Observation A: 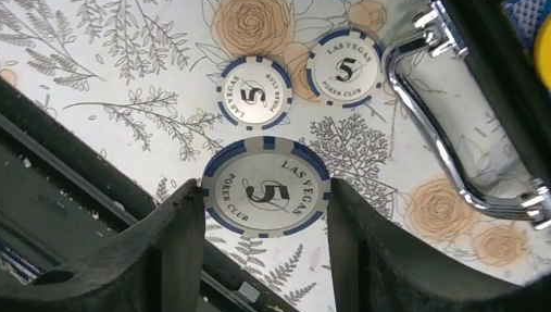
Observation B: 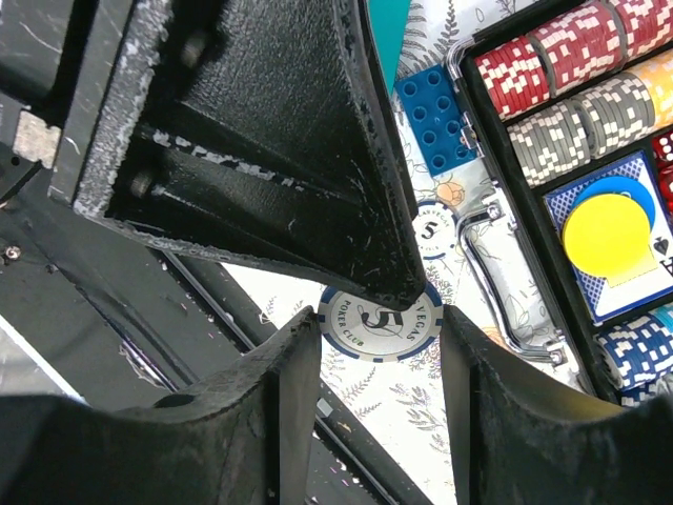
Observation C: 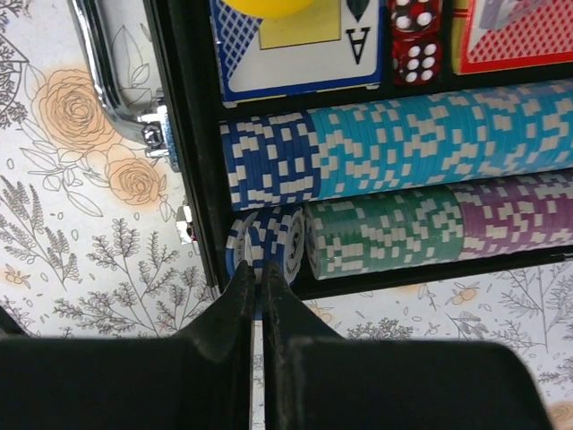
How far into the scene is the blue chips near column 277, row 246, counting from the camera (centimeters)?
About 16.9 centimeters.
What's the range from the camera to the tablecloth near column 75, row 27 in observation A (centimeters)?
About 23.9 centimeters.
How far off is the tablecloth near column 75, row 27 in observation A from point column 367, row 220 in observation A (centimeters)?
About 20.0 centimeters.
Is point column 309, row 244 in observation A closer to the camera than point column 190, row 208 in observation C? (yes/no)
No.
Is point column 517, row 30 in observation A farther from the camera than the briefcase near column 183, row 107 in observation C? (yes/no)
Yes.
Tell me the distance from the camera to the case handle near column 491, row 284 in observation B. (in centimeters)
About 29.9 centimeters.
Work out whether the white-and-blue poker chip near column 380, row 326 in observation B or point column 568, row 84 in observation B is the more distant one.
Point column 568, row 84 in observation B.
